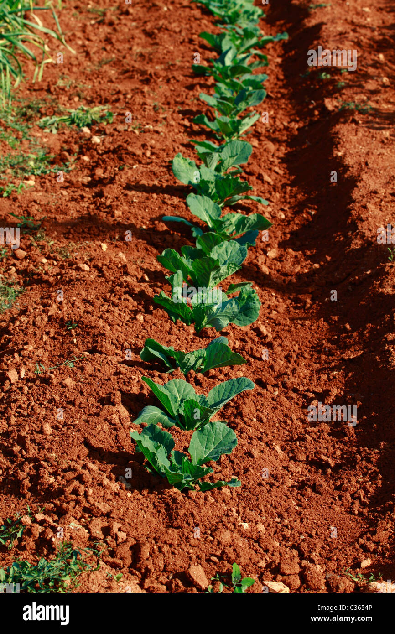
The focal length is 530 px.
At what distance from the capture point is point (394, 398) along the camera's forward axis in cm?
292

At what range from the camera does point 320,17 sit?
7.04 meters

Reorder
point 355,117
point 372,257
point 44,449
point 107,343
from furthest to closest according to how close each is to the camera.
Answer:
point 355,117 → point 372,257 → point 107,343 → point 44,449

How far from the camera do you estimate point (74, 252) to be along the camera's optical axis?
3668 millimetres

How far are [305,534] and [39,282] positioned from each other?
223 centimetres

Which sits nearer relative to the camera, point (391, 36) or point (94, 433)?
point (94, 433)

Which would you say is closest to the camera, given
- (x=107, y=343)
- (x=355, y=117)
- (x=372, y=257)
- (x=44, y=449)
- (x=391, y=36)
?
(x=44, y=449)

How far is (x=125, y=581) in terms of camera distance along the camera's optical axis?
85.1 inches

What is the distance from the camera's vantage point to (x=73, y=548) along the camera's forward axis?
219 centimetres

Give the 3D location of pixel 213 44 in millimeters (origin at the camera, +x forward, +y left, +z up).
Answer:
(6516, -199, 3352)

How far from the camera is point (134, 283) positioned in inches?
137

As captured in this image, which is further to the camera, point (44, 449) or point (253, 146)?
point (253, 146)

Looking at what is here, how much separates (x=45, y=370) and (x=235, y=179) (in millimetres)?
1997

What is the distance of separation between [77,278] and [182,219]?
930 millimetres

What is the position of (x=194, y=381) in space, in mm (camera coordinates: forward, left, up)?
(3051, 14, -368)

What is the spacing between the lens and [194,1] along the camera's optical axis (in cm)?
747

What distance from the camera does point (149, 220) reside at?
402cm

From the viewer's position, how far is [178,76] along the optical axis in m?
5.95

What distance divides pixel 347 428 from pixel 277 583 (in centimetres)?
98

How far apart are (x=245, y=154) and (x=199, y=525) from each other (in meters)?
2.95

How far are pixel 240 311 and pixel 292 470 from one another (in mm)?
1003

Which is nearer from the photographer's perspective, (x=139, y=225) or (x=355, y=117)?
(x=139, y=225)

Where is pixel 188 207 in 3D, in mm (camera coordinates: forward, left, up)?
(4211, 71, 871)
